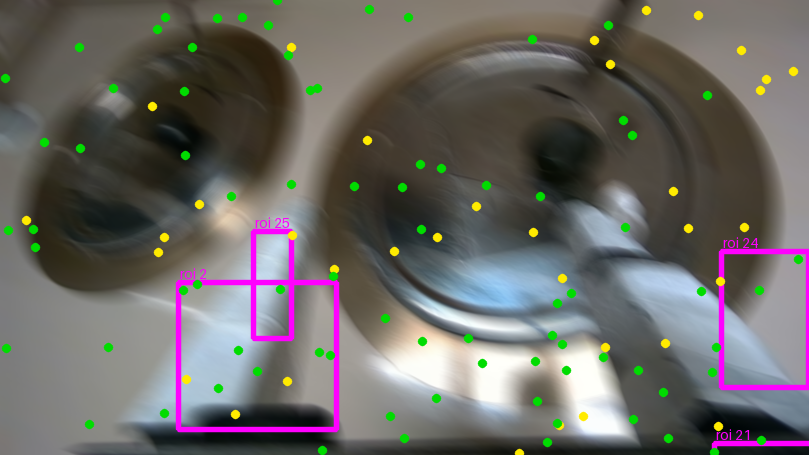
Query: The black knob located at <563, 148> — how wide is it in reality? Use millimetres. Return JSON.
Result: {"answer_mm": 44}
